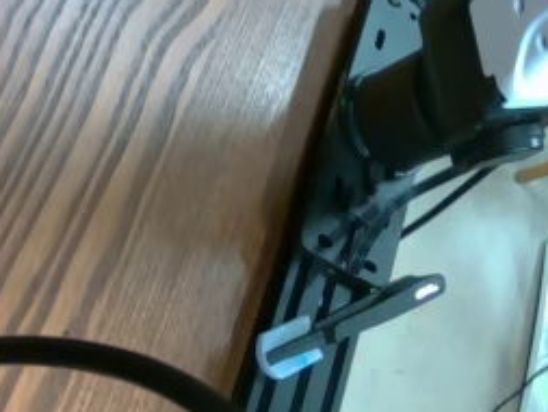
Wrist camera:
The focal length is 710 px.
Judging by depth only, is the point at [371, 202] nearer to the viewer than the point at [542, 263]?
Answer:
Yes.
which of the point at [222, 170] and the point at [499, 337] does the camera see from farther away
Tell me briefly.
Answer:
The point at [499, 337], by depth.
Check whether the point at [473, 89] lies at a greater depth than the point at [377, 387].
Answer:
No.
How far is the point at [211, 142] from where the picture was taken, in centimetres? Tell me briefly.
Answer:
Roughly 40.0 cm.
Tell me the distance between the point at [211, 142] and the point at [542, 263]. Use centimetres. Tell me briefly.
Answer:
About 164.8 cm apart.
